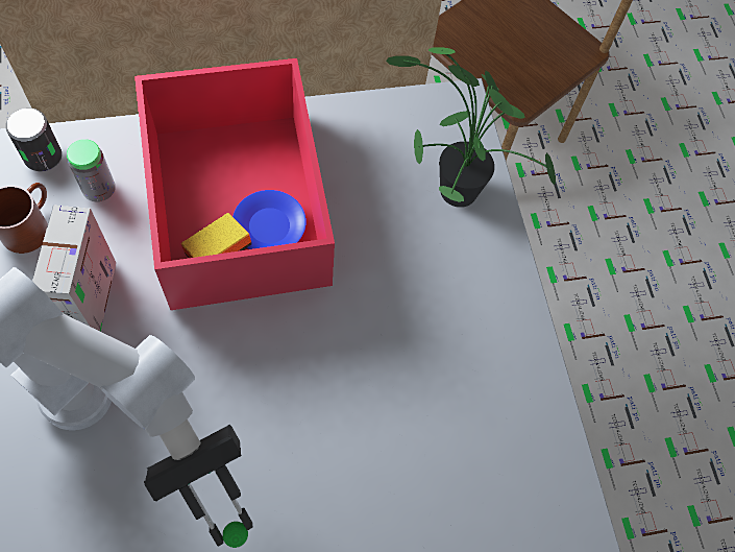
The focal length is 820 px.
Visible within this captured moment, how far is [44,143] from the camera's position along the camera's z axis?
1.551 m

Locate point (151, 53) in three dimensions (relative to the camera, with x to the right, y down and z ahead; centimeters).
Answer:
(-53.3, -54.8, 204.7)

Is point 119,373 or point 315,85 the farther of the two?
point 315,85

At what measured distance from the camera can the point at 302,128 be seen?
1.536 meters

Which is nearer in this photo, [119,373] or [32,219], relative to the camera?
[119,373]

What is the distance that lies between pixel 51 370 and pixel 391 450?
569 millimetres

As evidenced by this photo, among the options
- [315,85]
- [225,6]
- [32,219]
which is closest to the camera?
[32,219]

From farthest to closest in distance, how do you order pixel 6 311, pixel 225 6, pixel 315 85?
pixel 315 85 > pixel 225 6 > pixel 6 311

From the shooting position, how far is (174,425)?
46.00 inches

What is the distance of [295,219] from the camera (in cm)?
159.0

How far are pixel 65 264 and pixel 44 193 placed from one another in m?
0.294

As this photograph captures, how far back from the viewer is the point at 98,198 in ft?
5.182

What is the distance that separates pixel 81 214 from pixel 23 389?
1.084 ft

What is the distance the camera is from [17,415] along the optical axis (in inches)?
55.36

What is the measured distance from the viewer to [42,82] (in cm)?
207.1

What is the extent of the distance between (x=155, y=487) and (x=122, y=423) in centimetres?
26.4

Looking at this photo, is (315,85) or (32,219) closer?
(32,219)

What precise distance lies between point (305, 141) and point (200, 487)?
63.7cm

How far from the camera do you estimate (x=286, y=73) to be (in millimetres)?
1578

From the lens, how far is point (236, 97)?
161.3 centimetres

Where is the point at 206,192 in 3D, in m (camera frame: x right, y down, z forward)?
(-0.314, -0.163, 1.616)

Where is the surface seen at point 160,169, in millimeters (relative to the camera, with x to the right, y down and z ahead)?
(-404, -207, 1610)

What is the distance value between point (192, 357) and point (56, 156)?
495mm
